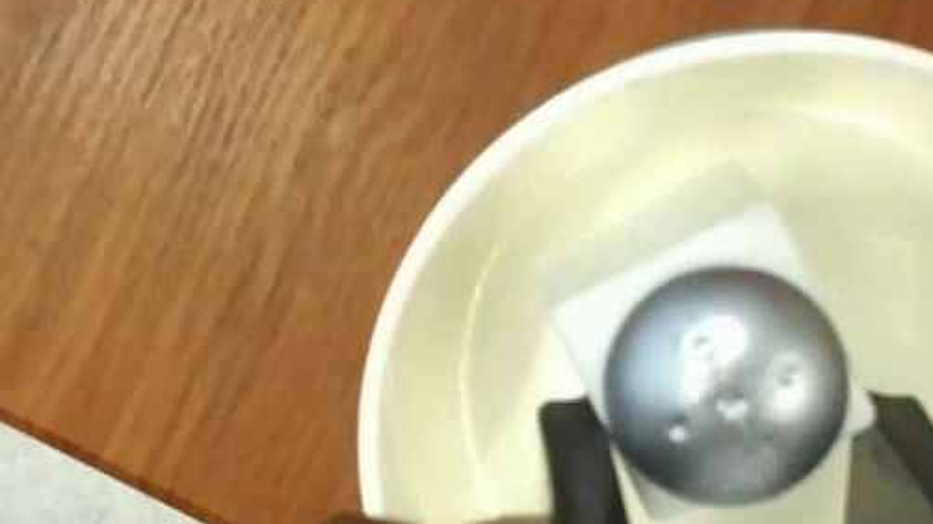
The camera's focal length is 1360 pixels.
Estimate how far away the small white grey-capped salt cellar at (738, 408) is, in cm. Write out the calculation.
True size ≈ 2.8 cm
Endpoints: (664, 285), (786, 489)
Size in the image = √((786 - 664)² + (489 - 285)²) = 238 px
Depth = focal length · true size / size in the image = 1360 · 2.8 / 238 = 16.0 cm
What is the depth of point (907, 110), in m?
0.203
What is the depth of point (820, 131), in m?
0.214
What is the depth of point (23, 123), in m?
0.264
